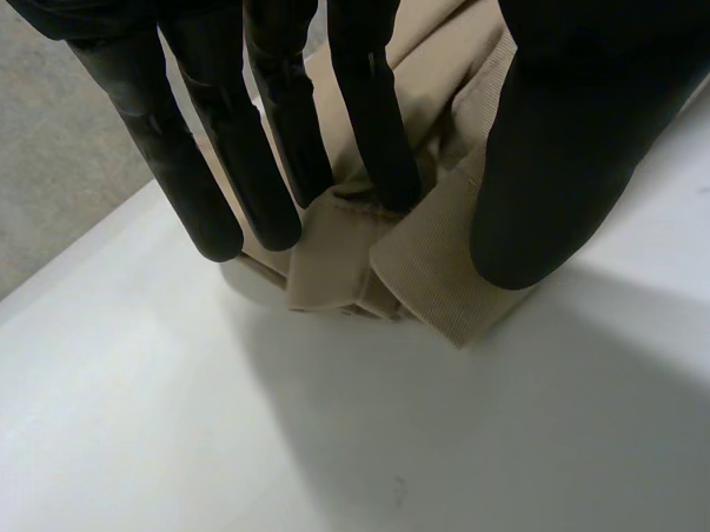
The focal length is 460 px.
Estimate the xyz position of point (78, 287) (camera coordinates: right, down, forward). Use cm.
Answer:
(-21.8, 1.7, 36.0)

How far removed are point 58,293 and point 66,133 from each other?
245 mm

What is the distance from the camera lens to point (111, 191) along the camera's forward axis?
0.567 meters

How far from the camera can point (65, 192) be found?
0.547 m

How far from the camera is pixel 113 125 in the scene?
0.546m

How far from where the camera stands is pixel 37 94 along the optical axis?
0.506 meters

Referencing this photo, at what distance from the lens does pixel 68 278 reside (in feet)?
1.312

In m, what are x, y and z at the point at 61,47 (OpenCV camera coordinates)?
(-0.321, -0.240, 0.502)

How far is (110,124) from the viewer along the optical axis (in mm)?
545

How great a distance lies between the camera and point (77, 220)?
1.841 ft

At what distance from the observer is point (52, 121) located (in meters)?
0.520

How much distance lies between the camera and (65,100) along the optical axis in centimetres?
51.9

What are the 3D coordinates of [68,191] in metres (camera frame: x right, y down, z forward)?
(-0.343, -0.090, 0.548)
